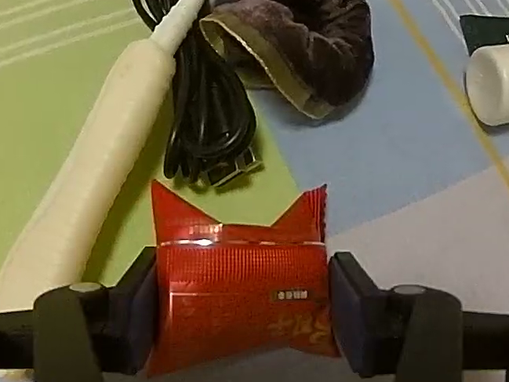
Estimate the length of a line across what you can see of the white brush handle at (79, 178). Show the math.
Physical size ≈ 1.8 cm
Edge pixels: (60, 168), (115, 198)
Size in the image = √((115 − 60)² + (198 − 168)²) = 63 px
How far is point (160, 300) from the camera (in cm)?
13.0
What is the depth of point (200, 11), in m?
0.19
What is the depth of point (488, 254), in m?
0.18
